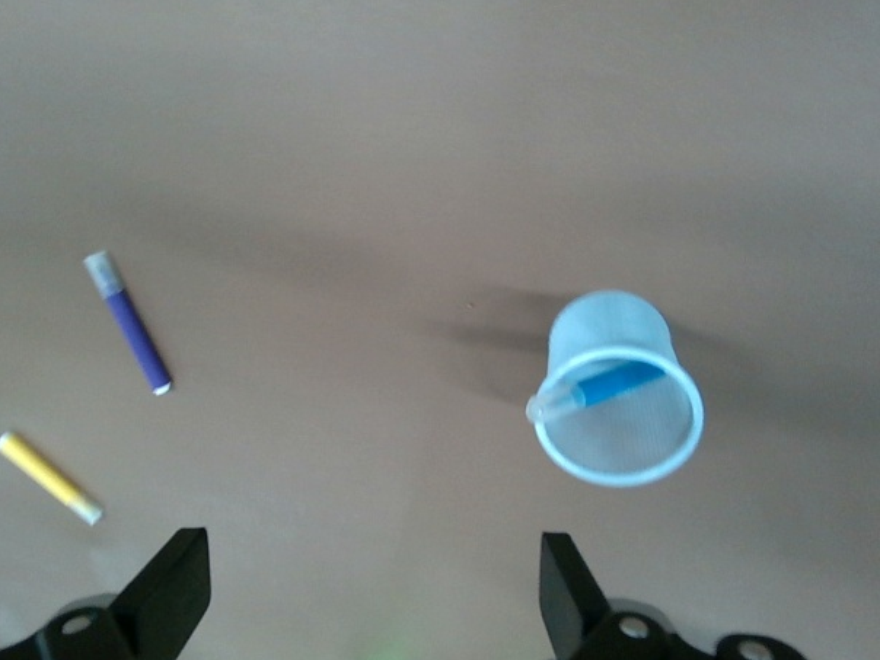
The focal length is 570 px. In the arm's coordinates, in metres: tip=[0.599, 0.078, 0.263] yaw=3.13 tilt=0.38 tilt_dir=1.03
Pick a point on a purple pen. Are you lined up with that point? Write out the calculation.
Purple pen: pixel (101, 268)
Spot straight below the gripper: (471, 268)
Error right in the image ~ -0.307 m
Error up in the image ~ -0.019 m
Image right, in the arm's axes = (cos(yaw), sin(yaw)) = (cos(3.13), sin(3.13)) = (-1.000, 0.012)
Image up, in the arm's axes = (-sin(yaw), cos(yaw)) = (-0.012, -1.000)
Move = error right * image right + error up * image up = -0.307 * (-1.000, 0.012) + (-0.019) * (-0.012, -1.000) = (0.307, 0.015) m
Target = tip + move = (0.599, 0.078) + (0.307, 0.015) = (0.906, 0.093) m
Length of the move = sqrt(0.307**2 + 0.015**2) = 0.307 m
Lined up (within 0.02 m)? 0.307 >= 0.02, so no
